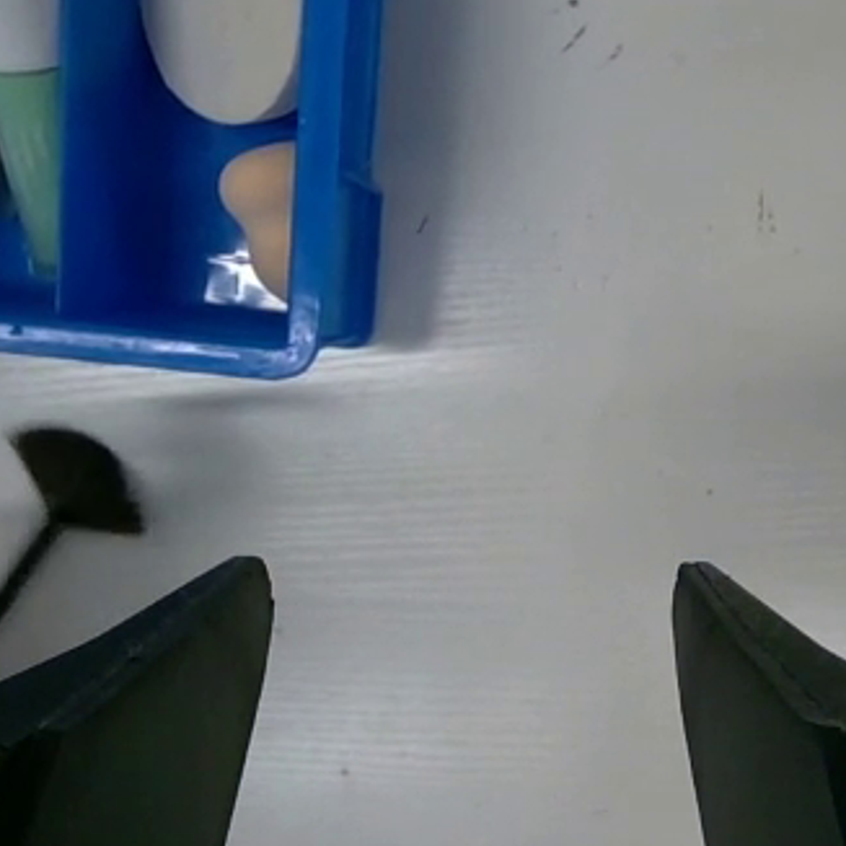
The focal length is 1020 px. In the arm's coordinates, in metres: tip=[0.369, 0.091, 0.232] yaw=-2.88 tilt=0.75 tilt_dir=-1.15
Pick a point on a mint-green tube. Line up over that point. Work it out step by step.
Mint-green tube: at (21, 99)
Going straight down, the gripper lands at: (579, 428)
Gap right in the picture ~ -0.167 m
Gap up in the picture ~ 0.105 m
Picture right, in the arm's axes = (cos(yaw), sin(yaw)) = (cos(-2.88), sin(-2.88)) = (-0.966, -0.259)
Picture up, in the arm's axes = (-sin(yaw), cos(yaw)) = (0.259, -0.966)
Move = gap right * picture right + gap up * picture up = -0.167 * (-0.966, -0.259) + 0.105 * (0.259, -0.966) = (0.189, -0.058) m
Goal = tip + move = (0.369, 0.091) + (0.189, -0.058) = (0.558, 0.033) m
Distance to move = sqrt(0.189**2 + (-0.058)**2) = 0.198 m
Lined up already (within 0.02 m)? 0.198 >= 0.02, so no
